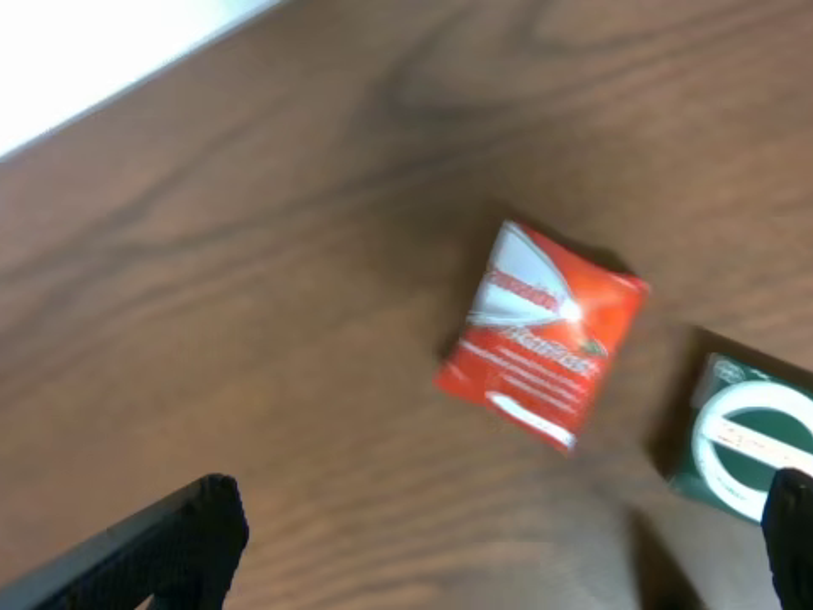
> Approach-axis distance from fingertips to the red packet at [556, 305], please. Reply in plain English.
Counting only the direction the gripper points, the red packet at [556, 305] is ahead of the jaw tips by 0.155 m.
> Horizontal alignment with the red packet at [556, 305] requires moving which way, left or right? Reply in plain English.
With respect to the fingers, the red packet at [556, 305] is located on the right.
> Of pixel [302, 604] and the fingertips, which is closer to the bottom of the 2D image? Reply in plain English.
Pixel [302, 604] is nearer the bottom of the 2D image than the fingertips.
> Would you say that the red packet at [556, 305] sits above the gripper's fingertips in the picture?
Yes.
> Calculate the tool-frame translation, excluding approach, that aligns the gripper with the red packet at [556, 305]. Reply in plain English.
The alignment correction needed for the red packet at [556, 305] in the gripper's frame is 0.031 m right and 0.038 m down.
